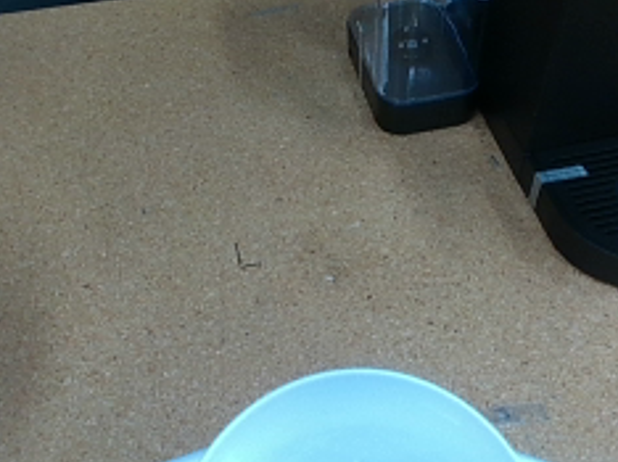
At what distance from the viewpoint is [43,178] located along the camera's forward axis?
1.879 ft

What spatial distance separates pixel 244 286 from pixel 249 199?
0.073m

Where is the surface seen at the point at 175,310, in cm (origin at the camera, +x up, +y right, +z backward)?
(-4.8, -8.1, -49.9)

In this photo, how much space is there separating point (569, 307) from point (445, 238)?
90 mm

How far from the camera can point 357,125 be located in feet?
1.957

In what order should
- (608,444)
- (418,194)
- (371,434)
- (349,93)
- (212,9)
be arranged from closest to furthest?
1. (371,434)
2. (608,444)
3. (418,194)
4. (349,93)
5. (212,9)

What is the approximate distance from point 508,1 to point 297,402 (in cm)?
40.2

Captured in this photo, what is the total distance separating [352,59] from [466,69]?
10.8 centimetres

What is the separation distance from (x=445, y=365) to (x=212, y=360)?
13.6 cm

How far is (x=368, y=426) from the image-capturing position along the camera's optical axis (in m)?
0.195

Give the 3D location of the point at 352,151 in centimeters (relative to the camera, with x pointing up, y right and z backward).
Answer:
(5.7, 3.1, -58.0)

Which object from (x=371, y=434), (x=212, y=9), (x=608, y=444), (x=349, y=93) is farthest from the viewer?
(x=212, y=9)

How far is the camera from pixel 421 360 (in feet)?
1.542

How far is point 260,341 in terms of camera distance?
48.2 centimetres

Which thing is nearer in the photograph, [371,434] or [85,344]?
[371,434]

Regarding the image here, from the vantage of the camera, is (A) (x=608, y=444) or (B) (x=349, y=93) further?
(B) (x=349, y=93)

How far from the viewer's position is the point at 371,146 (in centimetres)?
58.2

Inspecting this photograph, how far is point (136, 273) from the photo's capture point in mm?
518

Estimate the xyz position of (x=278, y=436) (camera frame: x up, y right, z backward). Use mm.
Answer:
(-48, -7, -189)

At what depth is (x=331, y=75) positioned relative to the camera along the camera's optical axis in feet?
2.074

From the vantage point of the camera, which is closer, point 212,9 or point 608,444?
point 608,444

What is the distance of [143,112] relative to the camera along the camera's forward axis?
612 millimetres

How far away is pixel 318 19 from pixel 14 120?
9.93 inches
